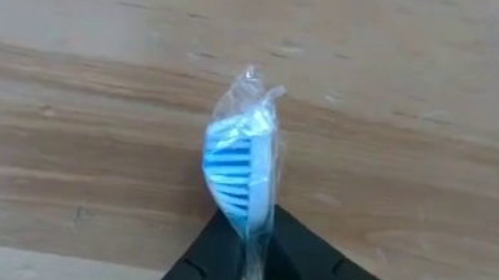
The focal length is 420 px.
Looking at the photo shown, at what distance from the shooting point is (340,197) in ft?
0.360

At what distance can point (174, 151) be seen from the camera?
101mm

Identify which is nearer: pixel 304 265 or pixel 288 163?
pixel 304 265

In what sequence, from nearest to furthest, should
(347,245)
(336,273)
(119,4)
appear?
1. (336,273)
2. (119,4)
3. (347,245)

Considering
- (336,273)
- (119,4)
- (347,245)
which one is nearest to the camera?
(336,273)

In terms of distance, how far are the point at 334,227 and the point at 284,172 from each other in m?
0.021

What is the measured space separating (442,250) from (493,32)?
5.7 cm

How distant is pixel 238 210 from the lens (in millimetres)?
91

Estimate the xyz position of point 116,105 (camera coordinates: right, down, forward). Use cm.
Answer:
(-3.2, -0.8, 9.7)

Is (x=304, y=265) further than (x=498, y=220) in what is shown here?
No

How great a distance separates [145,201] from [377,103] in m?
0.062

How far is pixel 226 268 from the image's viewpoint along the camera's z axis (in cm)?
6.9

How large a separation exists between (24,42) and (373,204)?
94 mm

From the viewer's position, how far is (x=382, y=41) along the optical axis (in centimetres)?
10.2

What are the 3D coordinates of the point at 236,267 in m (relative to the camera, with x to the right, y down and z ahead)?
(-0.002, 0.022, 0.070)

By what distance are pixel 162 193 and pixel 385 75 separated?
6.1 cm

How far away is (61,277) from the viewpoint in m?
0.105

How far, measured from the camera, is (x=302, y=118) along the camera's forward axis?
10.4cm

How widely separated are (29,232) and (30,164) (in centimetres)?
1.8

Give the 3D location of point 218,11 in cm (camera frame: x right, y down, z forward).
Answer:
(-0.7, -2.9, 9.5)

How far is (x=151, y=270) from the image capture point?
10.8cm

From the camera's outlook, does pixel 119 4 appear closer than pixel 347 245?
Yes

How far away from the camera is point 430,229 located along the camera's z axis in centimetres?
11.5
